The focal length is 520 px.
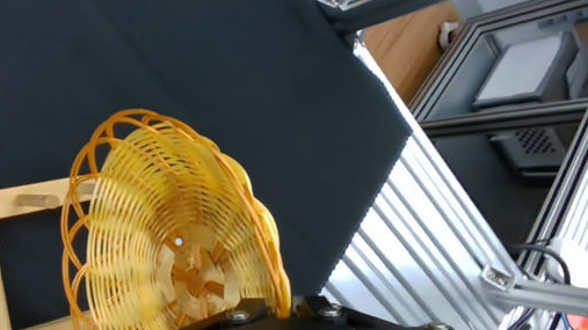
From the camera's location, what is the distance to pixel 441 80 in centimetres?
209.0

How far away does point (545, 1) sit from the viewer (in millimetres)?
2199

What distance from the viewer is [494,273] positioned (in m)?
0.811

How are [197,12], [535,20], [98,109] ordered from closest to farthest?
[98,109]
[197,12]
[535,20]

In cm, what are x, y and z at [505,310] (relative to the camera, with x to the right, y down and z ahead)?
(33.3, 23.1, 83.2)

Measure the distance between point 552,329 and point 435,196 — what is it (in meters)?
0.436

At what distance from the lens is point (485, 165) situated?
2098 millimetres

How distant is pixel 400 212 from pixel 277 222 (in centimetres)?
20.6

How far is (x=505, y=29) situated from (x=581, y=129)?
115.0 cm

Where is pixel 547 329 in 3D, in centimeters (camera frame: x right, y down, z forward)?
(47.4, 30.7, 98.4)

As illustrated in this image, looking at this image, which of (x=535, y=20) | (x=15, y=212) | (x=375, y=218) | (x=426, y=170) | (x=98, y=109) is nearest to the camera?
(x=15, y=212)

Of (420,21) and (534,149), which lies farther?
(420,21)

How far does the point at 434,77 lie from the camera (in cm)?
212.0

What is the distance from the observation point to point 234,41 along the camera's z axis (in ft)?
1.799

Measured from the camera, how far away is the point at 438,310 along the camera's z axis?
0.741 m

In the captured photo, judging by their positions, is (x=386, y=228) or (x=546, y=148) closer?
(x=386, y=228)

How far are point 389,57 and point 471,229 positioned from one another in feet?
4.851

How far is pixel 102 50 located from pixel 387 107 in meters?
0.369

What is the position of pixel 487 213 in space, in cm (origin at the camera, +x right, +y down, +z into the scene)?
(76.3, 19.2, 207.8)

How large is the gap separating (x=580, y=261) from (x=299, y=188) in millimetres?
714

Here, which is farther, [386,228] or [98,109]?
[386,228]

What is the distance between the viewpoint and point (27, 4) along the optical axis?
429mm

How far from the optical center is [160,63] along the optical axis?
497 mm
